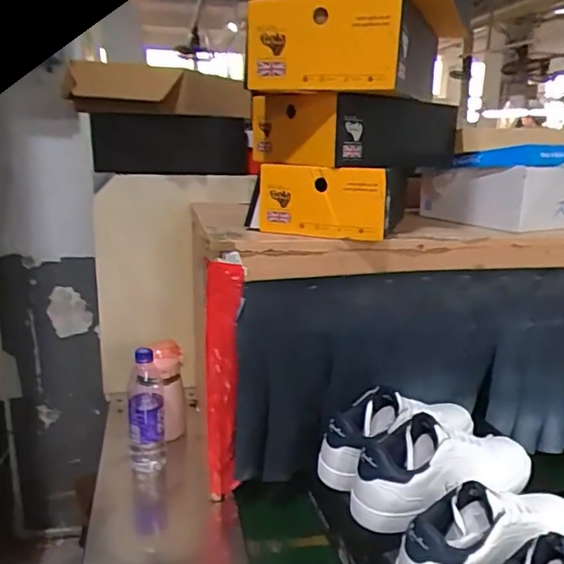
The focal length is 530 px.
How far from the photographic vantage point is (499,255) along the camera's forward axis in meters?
0.868

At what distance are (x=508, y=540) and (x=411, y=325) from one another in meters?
0.359

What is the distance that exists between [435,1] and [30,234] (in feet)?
3.776

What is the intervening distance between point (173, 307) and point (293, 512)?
540 mm

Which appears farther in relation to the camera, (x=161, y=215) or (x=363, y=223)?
(x=161, y=215)

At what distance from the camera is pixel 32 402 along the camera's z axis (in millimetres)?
1610

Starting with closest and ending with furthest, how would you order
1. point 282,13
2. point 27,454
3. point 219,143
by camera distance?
point 282,13 → point 219,143 → point 27,454

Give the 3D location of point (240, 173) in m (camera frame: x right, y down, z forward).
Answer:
(-0.087, -0.226, 1.120)

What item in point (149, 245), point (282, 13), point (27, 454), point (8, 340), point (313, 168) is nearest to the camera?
point (282, 13)

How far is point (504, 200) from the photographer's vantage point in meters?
0.936

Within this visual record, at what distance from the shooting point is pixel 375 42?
0.683 meters

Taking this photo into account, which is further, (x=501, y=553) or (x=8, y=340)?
(x=8, y=340)

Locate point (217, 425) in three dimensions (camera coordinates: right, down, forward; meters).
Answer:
(-0.103, 0.230, 0.857)

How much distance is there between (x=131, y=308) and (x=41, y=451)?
71.6 cm

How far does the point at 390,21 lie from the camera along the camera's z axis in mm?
675

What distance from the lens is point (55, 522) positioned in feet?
5.553

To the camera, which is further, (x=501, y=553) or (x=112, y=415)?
(x=112, y=415)

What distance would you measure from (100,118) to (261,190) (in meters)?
0.385

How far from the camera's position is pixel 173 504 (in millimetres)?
1057

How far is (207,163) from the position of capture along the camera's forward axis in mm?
1068

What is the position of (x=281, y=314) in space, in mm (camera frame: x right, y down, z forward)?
(-1, 50, 817)

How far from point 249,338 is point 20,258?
91.4 cm

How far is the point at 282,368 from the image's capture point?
845 millimetres
